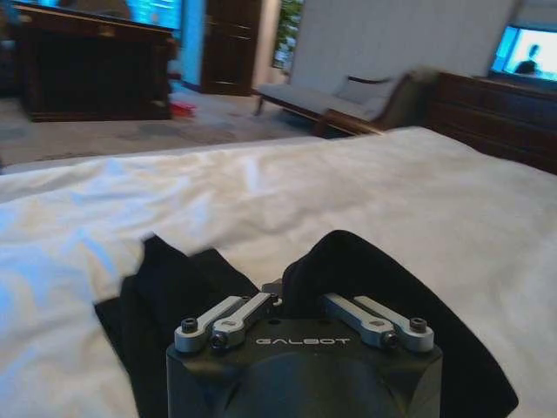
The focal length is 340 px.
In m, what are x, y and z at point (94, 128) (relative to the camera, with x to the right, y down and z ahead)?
(-1.480, -0.686, 2.766)

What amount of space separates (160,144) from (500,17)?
2982mm

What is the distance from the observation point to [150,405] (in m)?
0.269

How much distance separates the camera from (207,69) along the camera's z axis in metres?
4.650

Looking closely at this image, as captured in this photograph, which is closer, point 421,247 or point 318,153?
point 421,247

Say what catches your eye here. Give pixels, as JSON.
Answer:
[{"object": "fabric", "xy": [365, 279]}]

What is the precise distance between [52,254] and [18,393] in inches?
7.22

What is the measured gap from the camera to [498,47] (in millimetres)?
2814

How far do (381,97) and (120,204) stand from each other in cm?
307.7

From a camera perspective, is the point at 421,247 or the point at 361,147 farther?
the point at 361,147

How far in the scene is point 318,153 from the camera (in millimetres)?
965

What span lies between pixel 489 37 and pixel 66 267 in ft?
11.817

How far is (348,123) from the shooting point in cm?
181.1

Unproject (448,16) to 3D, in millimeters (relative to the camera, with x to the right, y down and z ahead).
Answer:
(1582, -1789, 3072)

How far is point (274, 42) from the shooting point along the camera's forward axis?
5151mm

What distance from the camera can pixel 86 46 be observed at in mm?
2750

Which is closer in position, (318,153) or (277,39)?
(318,153)

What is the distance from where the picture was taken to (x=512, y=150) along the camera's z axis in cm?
253.1
